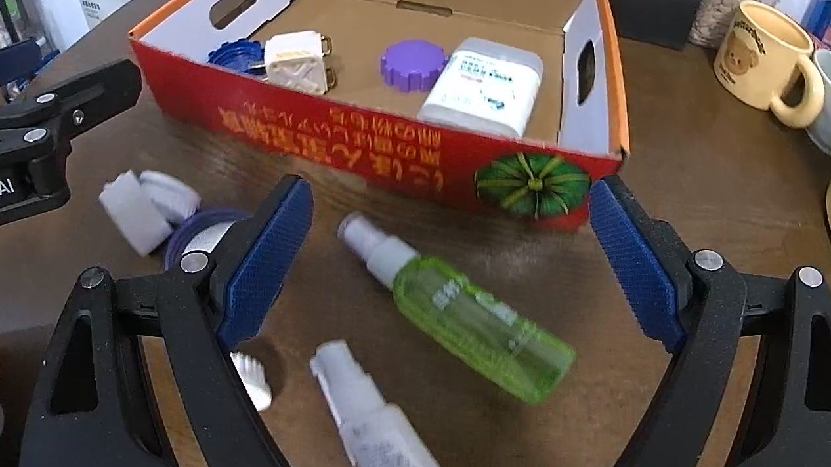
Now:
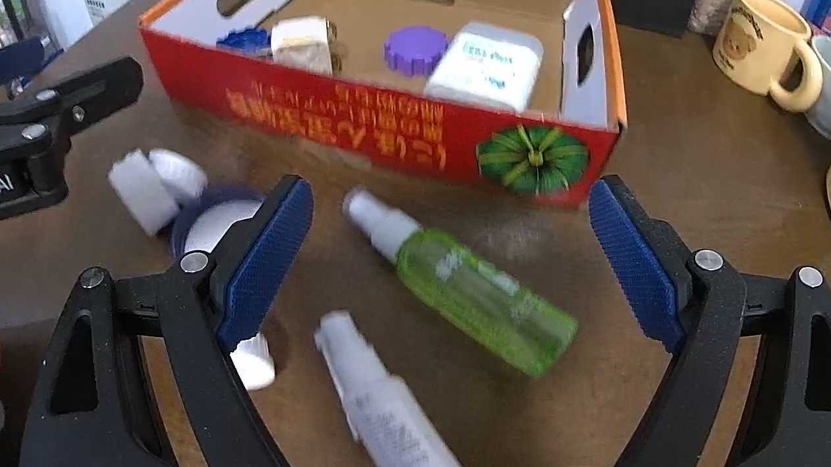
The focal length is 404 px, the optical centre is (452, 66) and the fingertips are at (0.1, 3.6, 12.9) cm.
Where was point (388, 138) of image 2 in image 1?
[384, 160]
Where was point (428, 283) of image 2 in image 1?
[425, 311]
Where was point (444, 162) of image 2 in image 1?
[441, 186]
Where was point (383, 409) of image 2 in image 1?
[380, 438]
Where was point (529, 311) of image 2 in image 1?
[527, 340]
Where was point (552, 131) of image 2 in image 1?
[553, 159]
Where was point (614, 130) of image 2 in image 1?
[616, 157]
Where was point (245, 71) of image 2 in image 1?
[237, 89]
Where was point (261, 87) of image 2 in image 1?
[254, 106]
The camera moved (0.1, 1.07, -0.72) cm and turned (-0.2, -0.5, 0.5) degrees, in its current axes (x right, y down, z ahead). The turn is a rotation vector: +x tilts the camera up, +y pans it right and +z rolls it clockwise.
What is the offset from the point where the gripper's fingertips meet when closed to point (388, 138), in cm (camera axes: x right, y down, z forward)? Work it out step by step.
In image 1: (384, 160)
Lens distortion: too large to triangulate
Depth ≈ 21.9 cm
Right of the camera = (x - centre x) · depth / focal length = (388 - 452) · 21.9 / 404 = -3.5 cm
Down from the camera = (y - centre y) · depth / focal length = (138 - 66) · 21.9 / 404 = 3.9 cm
Offset = (right, down, depth) - fingertips = (-3.5, 3.9, 21.9) - (0.1, 3.6, 12.9) = (-3.6, 0.3, 9.0) cm
Is that point where the fingertips would close? no
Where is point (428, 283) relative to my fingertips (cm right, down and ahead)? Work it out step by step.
In image 1: (425, 311)
Lens distortion: too large to triangulate
Depth ≈ 15.9 cm
Right of the camera ≈ -1.0 cm
Down from the camera ≈ 9.5 cm
Offset = (right, down, depth) - fingertips = (-1.0, 9.5, 15.9) - (0.1, 3.6, 12.9) = (-1.1, 5.9, 3.0) cm
Is that point where the fingertips would close? no
